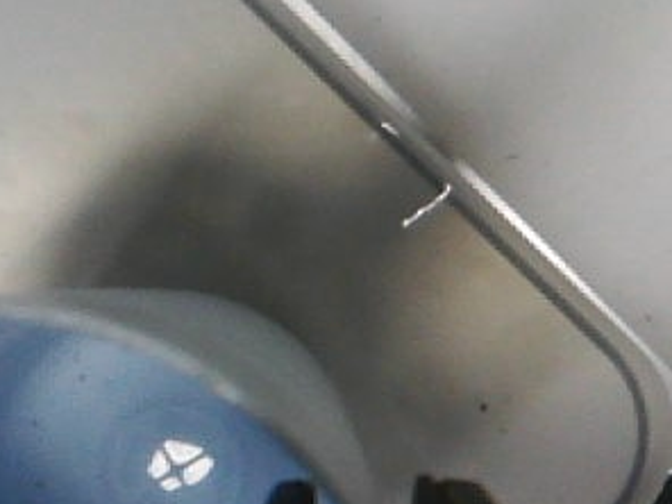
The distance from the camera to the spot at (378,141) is 17.5 centimeters.
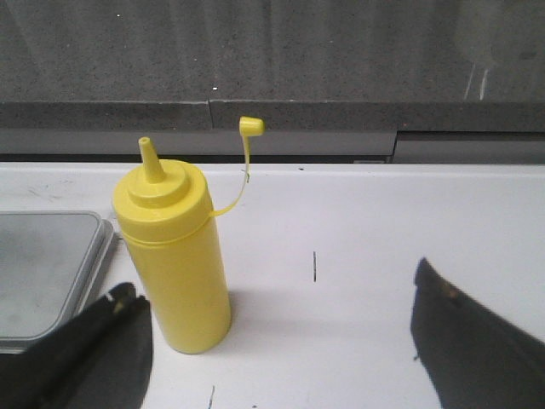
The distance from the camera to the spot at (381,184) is 51.1 centimeters.
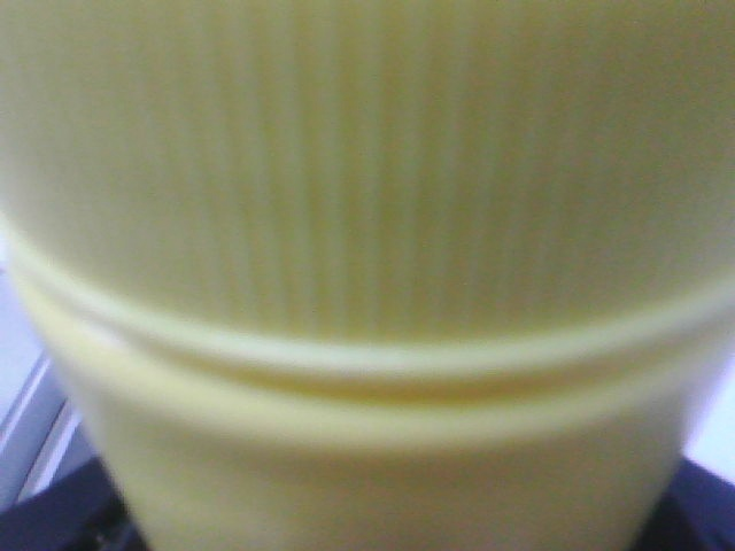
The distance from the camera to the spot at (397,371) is 8.2 centimeters.
